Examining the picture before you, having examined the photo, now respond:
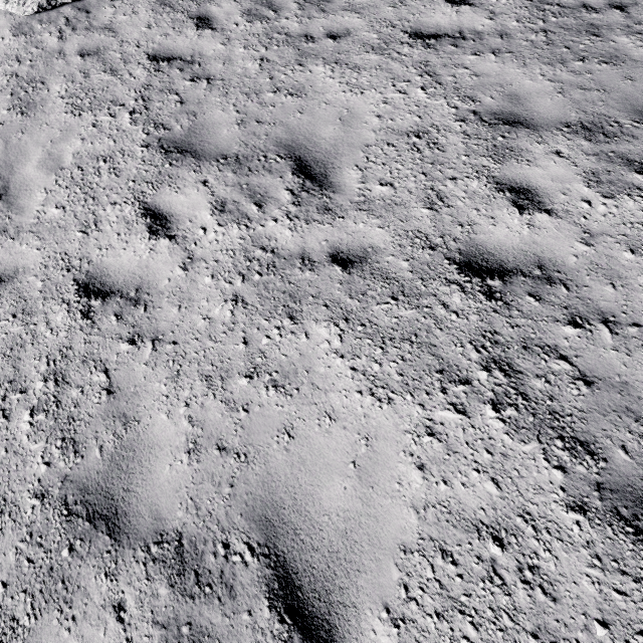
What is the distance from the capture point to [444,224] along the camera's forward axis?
342cm

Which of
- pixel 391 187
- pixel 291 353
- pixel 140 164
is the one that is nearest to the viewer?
pixel 291 353

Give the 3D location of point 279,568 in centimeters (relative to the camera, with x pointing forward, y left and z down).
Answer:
(229, 30, 176)

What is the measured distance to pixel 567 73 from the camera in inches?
164

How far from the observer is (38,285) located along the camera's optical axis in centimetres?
372

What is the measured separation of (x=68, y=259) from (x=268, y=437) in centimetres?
329

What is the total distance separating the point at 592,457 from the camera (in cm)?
229

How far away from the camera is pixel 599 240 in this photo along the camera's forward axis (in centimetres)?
312

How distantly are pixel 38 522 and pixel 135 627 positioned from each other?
3.85ft

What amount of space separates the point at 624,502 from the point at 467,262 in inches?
84.6

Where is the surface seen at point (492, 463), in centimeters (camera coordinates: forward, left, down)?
(236, -126, 104)

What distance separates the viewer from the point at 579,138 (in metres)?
3.65

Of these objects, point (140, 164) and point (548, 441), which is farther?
point (140, 164)

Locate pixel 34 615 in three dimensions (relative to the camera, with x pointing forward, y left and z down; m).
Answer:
(2.35, 2.09, 2.14)

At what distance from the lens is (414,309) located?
3012mm

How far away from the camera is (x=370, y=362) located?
9.30 ft

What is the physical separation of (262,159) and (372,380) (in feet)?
10.4

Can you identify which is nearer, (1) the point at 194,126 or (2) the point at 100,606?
(2) the point at 100,606

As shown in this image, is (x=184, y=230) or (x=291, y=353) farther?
(x=184, y=230)

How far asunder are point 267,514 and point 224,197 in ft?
11.2

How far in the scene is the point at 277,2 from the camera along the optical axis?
5.56 metres

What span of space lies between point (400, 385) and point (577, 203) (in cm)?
271

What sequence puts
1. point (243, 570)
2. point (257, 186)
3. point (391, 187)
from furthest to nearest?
point (257, 186) → point (391, 187) → point (243, 570)
